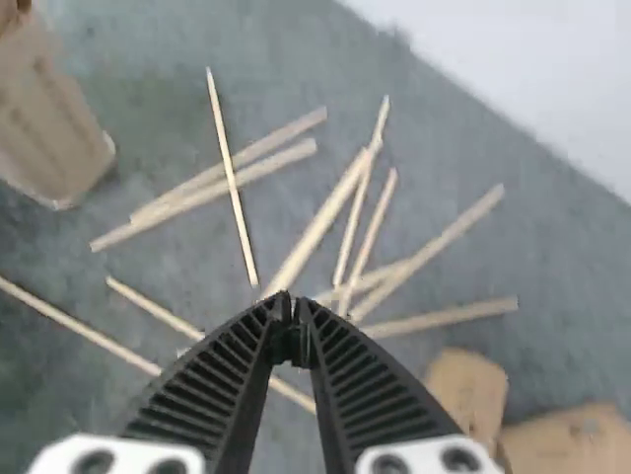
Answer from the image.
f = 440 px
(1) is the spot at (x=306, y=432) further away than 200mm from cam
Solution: yes
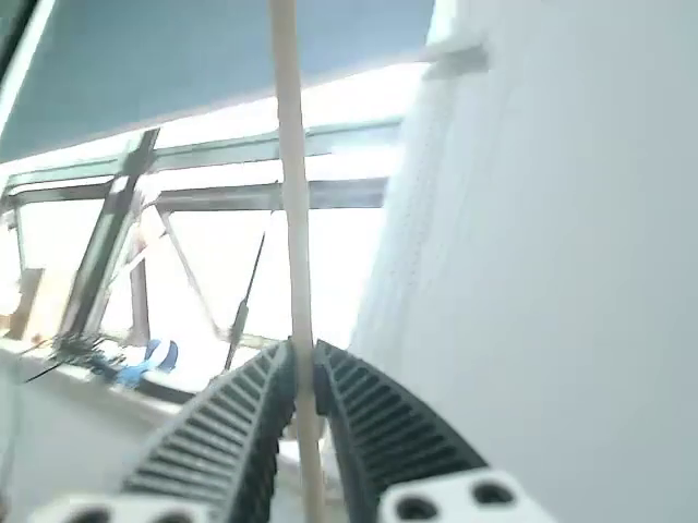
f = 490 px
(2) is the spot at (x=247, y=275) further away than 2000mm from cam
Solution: no
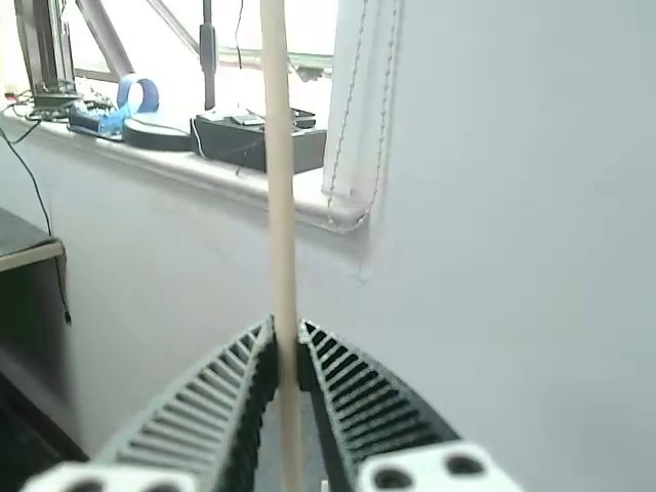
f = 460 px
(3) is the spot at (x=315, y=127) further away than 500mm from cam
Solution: yes
